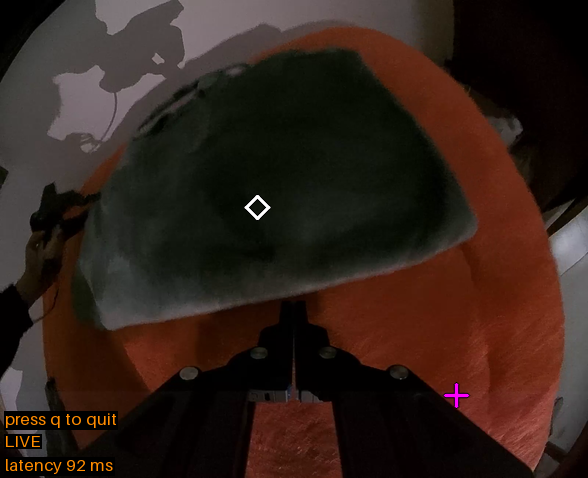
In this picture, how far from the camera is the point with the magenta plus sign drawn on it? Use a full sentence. Relative to the camera, the point with the magenta plus sign drawn on it sits at a depth of 105 millimetres.
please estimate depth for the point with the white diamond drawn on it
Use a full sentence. The point with the white diamond drawn on it has a depth from the camera of 161 millimetres.
